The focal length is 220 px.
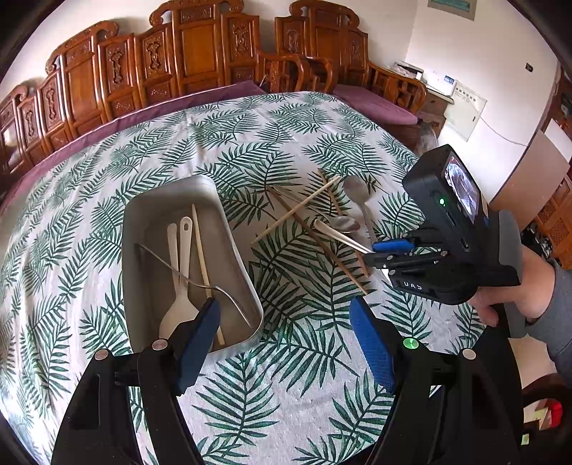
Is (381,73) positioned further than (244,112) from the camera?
Yes

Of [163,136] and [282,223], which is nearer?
[282,223]

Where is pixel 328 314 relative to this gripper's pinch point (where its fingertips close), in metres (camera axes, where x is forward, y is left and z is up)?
(0.095, -0.046, -0.041)

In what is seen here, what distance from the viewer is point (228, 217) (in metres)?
0.290

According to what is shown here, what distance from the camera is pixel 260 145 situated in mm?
401

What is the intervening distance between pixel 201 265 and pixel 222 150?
0.250 meters

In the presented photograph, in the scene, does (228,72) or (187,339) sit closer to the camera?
(187,339)

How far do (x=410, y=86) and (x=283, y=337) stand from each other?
1506 millimetres

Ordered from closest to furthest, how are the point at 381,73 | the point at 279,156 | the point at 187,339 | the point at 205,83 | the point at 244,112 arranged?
the point at 187,339
the point at 279,156
the point at 244,112
the point at 205,83
the point at 381,73

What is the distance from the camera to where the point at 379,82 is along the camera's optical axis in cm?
111.9

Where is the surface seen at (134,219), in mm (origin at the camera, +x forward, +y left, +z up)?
(230, 192, 31)

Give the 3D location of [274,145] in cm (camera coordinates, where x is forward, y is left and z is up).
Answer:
(40.4, 2.4, 19.3)

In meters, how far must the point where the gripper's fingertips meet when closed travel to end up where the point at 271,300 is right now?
0.104

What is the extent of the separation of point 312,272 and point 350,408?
160mm

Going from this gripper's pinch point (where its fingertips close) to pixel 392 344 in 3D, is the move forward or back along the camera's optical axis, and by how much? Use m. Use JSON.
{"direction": "back", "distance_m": 0.053}

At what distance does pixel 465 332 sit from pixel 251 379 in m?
0.284

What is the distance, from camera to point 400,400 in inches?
1.92

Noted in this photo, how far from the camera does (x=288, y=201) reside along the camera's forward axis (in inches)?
12.43

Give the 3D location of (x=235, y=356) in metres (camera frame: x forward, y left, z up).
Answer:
(0.192, 0.050, -0.111)

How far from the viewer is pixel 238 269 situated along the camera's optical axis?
0.244 meters

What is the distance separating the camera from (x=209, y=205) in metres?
0.290

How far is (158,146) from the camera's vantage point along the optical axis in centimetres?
39.0

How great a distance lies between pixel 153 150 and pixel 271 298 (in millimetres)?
404

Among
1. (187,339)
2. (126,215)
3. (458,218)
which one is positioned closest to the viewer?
(187,339)

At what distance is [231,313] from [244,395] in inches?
3.45

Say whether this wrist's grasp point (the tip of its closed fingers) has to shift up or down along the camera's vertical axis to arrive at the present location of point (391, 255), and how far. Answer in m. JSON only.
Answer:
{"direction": "up", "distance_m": 0.022}

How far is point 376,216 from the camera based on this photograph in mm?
316
